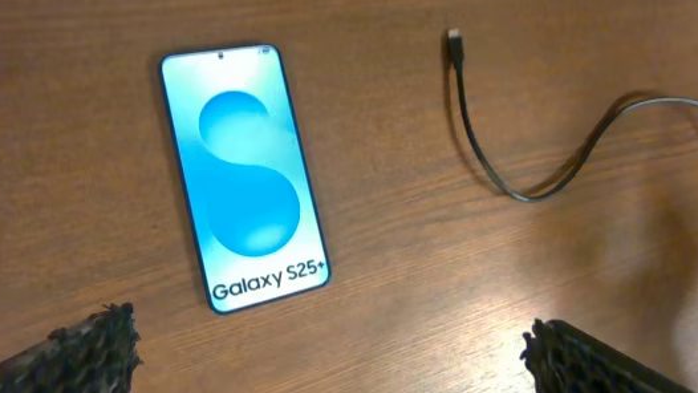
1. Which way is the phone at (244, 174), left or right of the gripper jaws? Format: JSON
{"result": "left"}
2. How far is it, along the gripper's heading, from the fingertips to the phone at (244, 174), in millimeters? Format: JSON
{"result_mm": 172}
